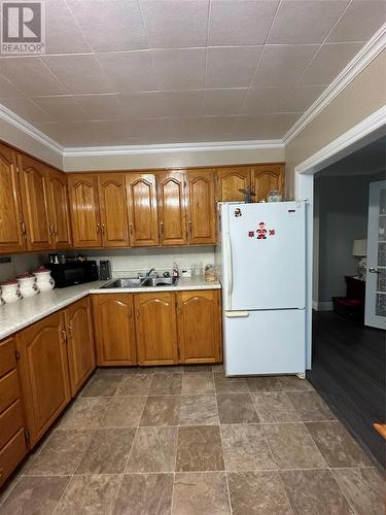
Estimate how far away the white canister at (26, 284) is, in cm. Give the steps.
Opposite edges: (25, 274), (30, 296)
True size ≈ 20.3 cm
Apparent size = √((30 - 25)² + (296 - 274)²) = 23 px
Focal length ≈ 250 px
Distance from the camera = focal length · true size / apparent size = 250 · 20.3 / 23 = 220.7 cm
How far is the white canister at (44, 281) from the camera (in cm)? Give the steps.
Opposite edges: (41, 267), (47, 291)
True size ≈ 24.3 cm
Apparent size = √((47 - 41)² + (291 - 267)²) = 25 px
Distance from the camera = focal length · true size / apparent size = 250 · 24.3 / 25 = 243.0 cm
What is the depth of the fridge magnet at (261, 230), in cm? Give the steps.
Opposite edges: (261, 221), (261, 239)
True size ≈ 15.5 cm
Apparent size = 239 - 221 = 18 px
Distance from the camera = focal length · true size / apparent size = 250 · 15.5 / 18 = 215.3 cm
